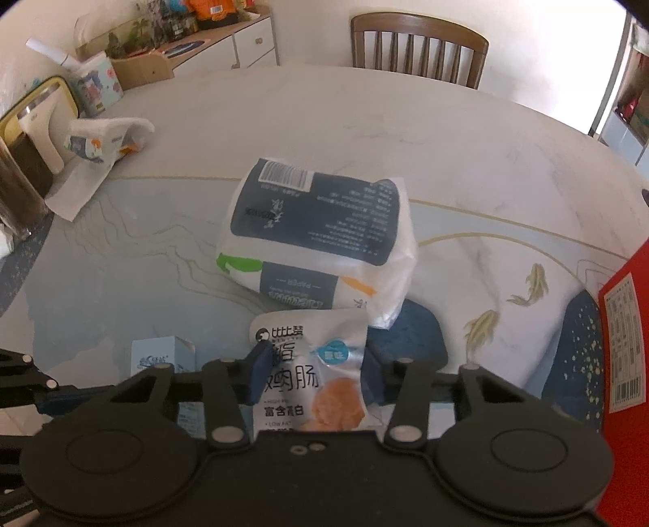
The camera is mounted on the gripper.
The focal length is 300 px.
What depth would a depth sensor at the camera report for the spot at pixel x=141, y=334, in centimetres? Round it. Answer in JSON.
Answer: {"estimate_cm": 18}
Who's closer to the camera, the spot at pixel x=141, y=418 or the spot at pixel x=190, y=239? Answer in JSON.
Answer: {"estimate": "spot at pixel x=141, y=418"}
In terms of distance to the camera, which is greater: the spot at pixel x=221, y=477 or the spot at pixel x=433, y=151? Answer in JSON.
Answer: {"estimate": "spot at pixel x=433, y=151"}
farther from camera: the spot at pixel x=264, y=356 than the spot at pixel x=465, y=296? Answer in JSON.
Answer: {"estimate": false}
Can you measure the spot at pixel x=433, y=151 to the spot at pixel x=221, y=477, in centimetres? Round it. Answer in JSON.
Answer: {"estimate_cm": 31}
